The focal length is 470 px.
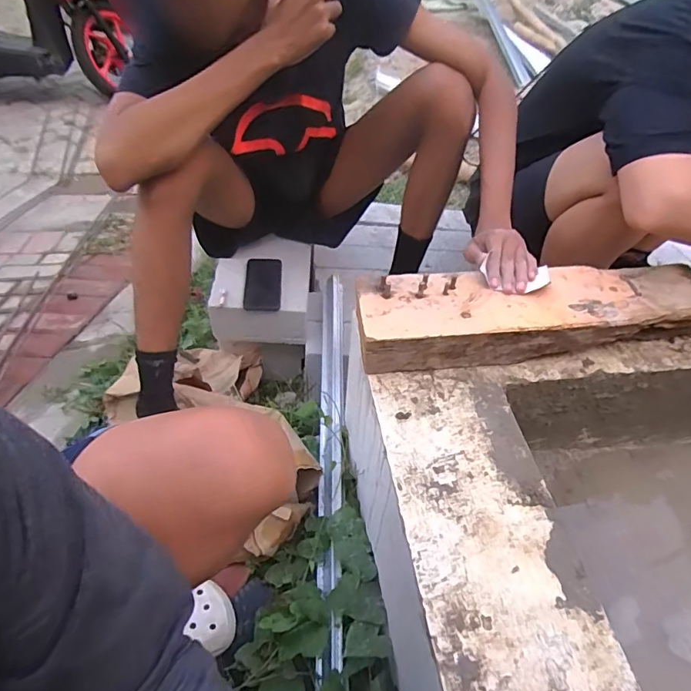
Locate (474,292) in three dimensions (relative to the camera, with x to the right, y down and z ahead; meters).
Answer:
(0.168, -0.068, 0.611)

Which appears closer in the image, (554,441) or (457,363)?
(457,363)

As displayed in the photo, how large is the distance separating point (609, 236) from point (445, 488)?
55.7 cm

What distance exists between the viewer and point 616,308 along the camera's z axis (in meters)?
0.607

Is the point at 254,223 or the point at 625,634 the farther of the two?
the point at 254,223

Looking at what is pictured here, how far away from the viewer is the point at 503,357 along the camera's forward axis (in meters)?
0.594

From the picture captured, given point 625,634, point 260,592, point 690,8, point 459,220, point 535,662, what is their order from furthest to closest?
point 459,220
point 690,8
point 260,592
point 625,634
point 535,662

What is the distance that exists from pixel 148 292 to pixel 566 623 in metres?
0.704

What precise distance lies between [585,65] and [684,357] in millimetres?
581

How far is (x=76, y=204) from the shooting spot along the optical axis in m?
2.328

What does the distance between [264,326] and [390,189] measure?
1.625 m

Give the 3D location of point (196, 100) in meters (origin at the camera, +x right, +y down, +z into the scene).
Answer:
(-0.209, -0.342, 0.679)

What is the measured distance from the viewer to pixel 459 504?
0.467 metres

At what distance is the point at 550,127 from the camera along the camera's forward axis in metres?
0.937

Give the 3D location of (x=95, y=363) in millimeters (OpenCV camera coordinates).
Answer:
(-596, 47, 1116)

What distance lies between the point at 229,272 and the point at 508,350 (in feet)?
2.362

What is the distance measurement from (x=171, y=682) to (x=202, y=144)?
2.183ft

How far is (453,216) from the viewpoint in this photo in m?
1.543

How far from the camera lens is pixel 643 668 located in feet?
1.797

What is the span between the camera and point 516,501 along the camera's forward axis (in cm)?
47.1

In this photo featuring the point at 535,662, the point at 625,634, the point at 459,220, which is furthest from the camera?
the point at 459,220

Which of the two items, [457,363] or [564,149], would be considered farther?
[564,149]

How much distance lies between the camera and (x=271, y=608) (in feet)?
2.057
